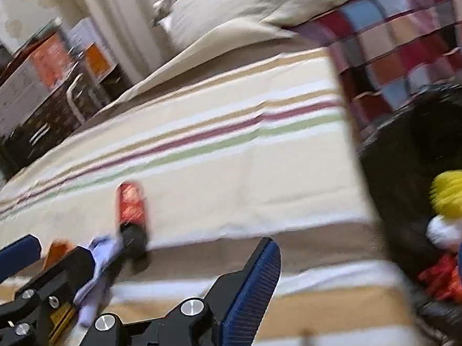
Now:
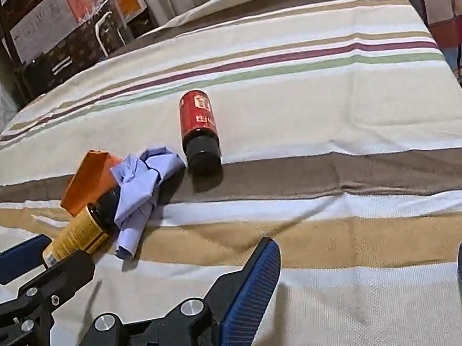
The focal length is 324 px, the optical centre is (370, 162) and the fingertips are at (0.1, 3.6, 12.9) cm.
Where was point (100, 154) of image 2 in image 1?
[62, 243]
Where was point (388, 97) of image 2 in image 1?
[279, 172]
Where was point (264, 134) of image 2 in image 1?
[179, 220]
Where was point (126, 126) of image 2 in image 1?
[85, 210]
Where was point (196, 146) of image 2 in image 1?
[127, 236]
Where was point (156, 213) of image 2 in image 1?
[107, 292]
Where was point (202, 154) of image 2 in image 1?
[129, 244]
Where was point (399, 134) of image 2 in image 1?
[280, 213]
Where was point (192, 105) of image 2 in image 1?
[123, 199]
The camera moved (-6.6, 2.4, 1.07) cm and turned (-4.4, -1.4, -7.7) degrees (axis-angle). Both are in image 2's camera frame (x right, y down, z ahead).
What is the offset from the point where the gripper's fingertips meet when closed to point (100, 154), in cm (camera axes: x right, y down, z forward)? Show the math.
Same point in image 1: (62, 243)
Lens distortion: too large to triangulate
Depth ≈ 15.2 cm
Right of the camera ≈ -17.0 cm
Down from the camera ≈ -0.5 cm
From the fingertips = (right, down, depth) - fingertips = (-17.0, -0.5, 15.2) - (0.1, 3.6, 12.9) = (-17.1, -4.1, 2.3) cm
Between the fingers? no
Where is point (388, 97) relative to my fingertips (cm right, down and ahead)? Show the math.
Same point in image 1: (279, 172)
Lens distortion: small
Without the rotation = (279, 172) rotated by (4.4, 1.4, 7.7) degrees = (288, 135)
Parallax in x = 288 - 388 = -100 px
Pixels from centre = 288 - 370 = -82 px
Depth = (focal length · move right - pixels from centre · move ahead) / parallax = (324 · (-6.6) - (-82) · 1.07) / (-100) = (-2138.4 - (-87.74)) / (-100) = -2050.66 / (-100) = 20.5 cm
Right of the camera = (x - centre x) · depth / focal length = (388 - 370) · 20.5 / 324 = 1.1 cm
Down from the camera = (y - centre y) · depth / focal length = (97 - 162) · 20.5 / 324 = -4.1 cm
From the fingertips = (right, down, depth) - fingertips = (1.1, -4.1, 20.5) - (0.1, 3.6, 12.9) = (1.0, -7.7, 7.6) cm
Between the fingers? no
